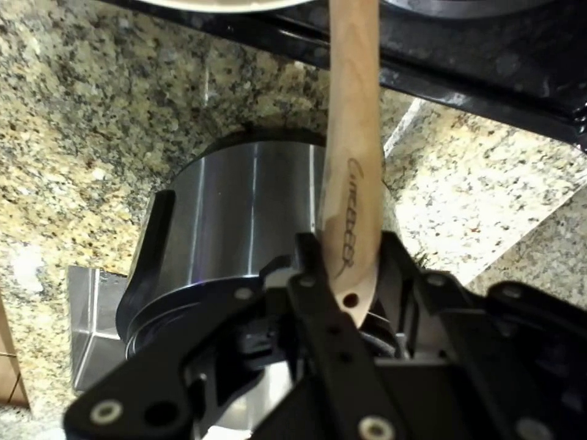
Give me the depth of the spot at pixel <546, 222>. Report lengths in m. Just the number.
0.506
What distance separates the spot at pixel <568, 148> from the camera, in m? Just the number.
0.437
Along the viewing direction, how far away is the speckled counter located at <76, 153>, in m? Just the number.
0.433
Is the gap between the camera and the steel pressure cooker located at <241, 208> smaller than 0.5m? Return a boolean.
true
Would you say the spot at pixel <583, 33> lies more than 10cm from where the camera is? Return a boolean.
true
